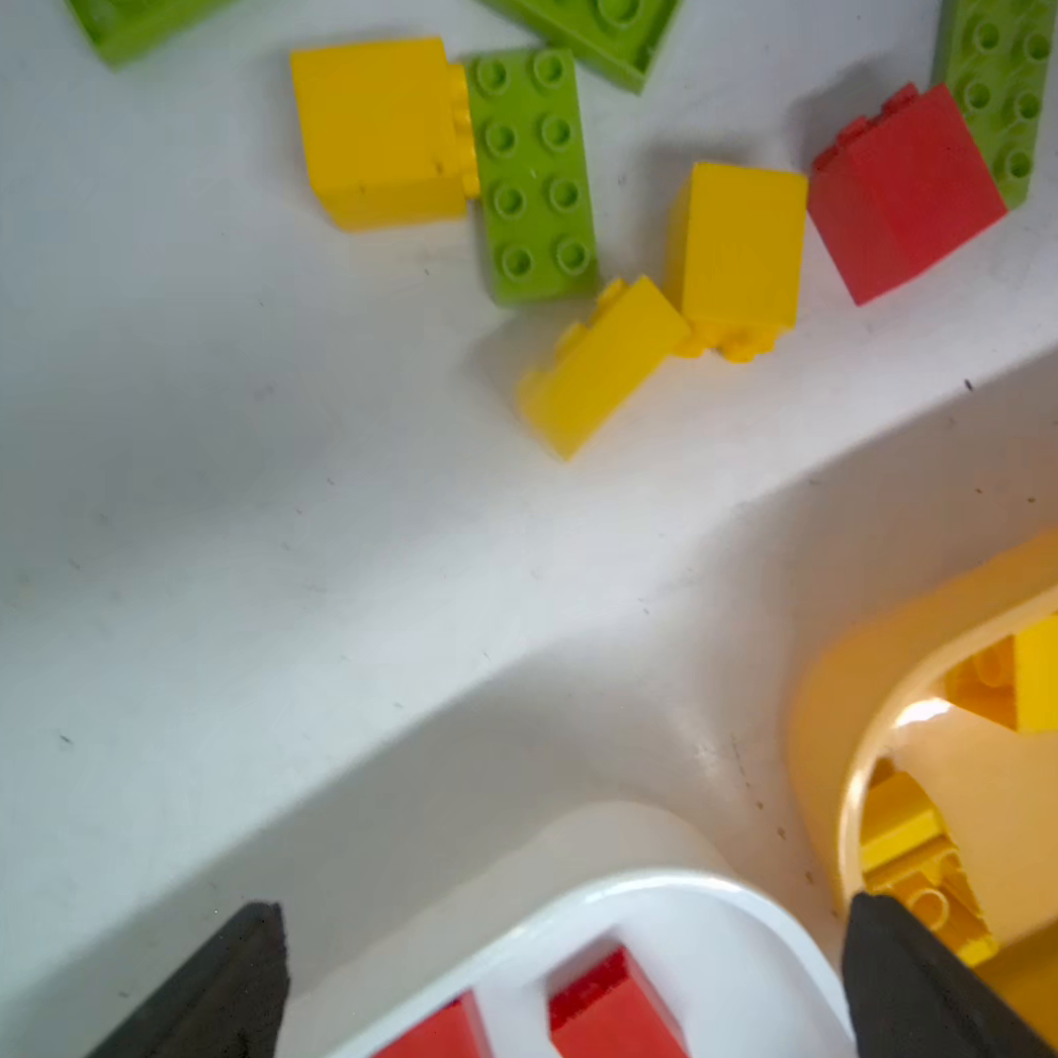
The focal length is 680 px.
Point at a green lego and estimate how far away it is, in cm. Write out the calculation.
Pixel: (1000, 16)
Endpoints: (938, 72), (1044, 89)
Size in pixels = sqrt((1044 - 938)^2 + (89 - 72)^2) = 107 px
Real size ≈ 3.3 cm
Distance = focal length * real size / size in pixels = 680 * 3.3 / 107 = 21.0 cm
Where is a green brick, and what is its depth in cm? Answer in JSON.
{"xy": [528, 135], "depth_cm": 19.7}
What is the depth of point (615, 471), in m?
0.217
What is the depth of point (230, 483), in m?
0.208
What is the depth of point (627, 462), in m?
0.217
